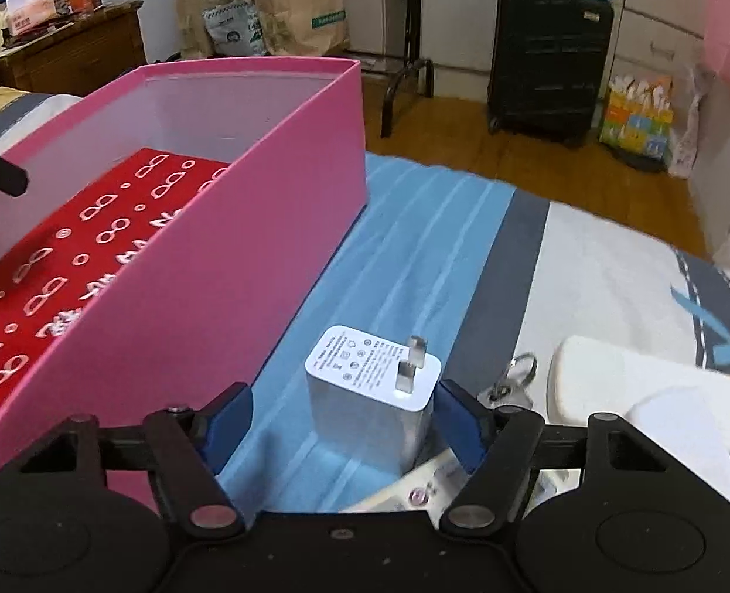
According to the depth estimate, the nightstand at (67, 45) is 78.1 centimeters from the camera.
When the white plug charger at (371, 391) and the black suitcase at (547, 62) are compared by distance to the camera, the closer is the white plug charger.
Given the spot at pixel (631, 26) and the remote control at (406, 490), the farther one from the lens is the spot at pixel (631, 26).
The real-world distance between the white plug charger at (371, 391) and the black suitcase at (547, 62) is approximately 132.2 centimeters.
